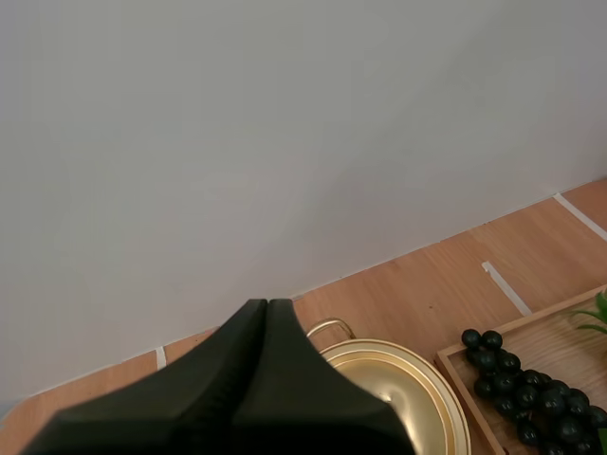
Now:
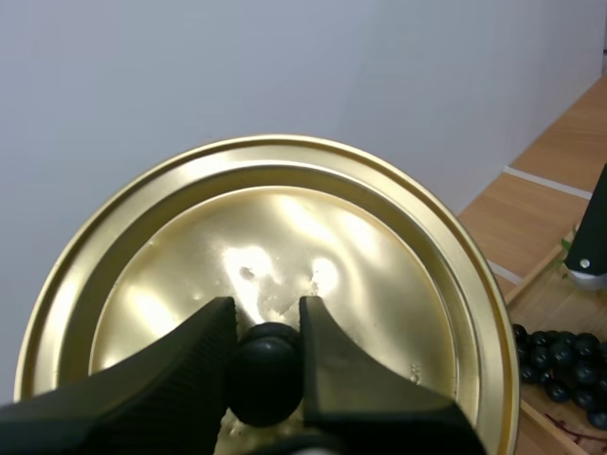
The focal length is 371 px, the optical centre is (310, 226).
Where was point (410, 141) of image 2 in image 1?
[489, 128]
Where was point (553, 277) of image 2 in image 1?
[562, 322]
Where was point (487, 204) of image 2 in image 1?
[524, 223]
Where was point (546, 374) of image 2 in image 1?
[525, 414]
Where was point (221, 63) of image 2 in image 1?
out of view
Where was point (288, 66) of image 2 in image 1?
out of view
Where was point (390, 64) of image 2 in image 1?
[518, 31]
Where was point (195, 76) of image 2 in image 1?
out of view
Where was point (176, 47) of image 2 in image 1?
out of view
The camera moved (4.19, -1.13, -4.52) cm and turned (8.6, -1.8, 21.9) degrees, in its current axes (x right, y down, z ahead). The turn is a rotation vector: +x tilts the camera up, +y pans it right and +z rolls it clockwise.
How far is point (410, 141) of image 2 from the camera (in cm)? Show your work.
Same point in image 1: (489, 128)
Lens distortion: small
With the camera's turn undone = (489, 128) rotated by (-8.6, 1.8, -21.9) degrees = (458, 124)
Parallax in x = 458 − 410 = 48 px
Pixels from centre = 458 − 310 = 148 px
Depth = (focal length × move right − pixels from centre × move ahead) ÷ parallax = (371 × 4.19 − 148 × (-4.52)) ÷ 48 = (1554.49 − (-668.96)) ÷ 48 = 2223.45 ÷ 48 = 46.3 cm
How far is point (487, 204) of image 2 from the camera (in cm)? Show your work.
Same point in image 1: (524, 223)
Lens distortion: small
With the camera's turn undone = (524, 223) rotated by (-8.6, 1.8, -21.9) degrees = (532, 195)
Parallax in x = 532 − 487 = 45 px
Pixels from centre = 532 − 310 = 222 px
Depth = (focal length × move right − pixels from centre × move ahead) ÷ parallax = (371 × 4.19 − 222 × (-4.52)) ÷ 45 = (1554.49 − (-1003.44)) ÷ 45 = 2557.93 ÷ 45 = 56.8 cm
